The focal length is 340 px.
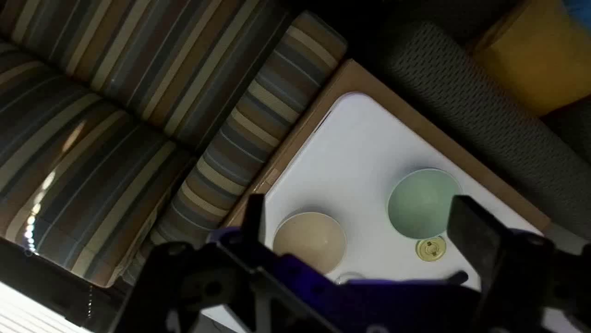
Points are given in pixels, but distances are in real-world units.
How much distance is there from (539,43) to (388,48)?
326 mm

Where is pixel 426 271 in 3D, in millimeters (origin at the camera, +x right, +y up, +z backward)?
(304, -238, -786)

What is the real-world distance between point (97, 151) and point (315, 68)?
1.718ft

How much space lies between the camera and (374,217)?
740 millimetres

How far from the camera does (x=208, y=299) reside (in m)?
0.114

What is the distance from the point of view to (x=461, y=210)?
5.88 inches

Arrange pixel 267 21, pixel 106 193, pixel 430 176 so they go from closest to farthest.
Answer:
pixel 430 176, pixel 106 193, pixel 267 21

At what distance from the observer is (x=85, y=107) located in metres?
0.815

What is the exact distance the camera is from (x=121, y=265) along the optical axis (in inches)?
29.63

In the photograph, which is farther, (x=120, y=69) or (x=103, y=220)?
(x=120, y=69)

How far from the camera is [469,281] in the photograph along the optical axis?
0.796 metres

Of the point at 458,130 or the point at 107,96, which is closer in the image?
the point at 458,130

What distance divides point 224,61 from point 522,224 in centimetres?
81.8

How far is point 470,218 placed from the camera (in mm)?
141

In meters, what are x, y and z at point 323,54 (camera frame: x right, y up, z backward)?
(0.060, 0.243, -0.722)

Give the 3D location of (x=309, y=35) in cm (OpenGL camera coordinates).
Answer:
(2.9, 27.9, -71.1)

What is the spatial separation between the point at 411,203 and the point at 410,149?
0.378ft

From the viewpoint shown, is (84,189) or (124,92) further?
(124,92)

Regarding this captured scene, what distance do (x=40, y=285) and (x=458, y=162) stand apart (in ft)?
4.081

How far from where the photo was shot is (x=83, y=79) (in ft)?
2.908

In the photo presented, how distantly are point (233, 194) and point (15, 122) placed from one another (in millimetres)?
486

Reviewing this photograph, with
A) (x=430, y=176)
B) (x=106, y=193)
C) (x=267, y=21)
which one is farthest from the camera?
(x=267, y=21)

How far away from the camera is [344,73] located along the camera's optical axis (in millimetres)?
705
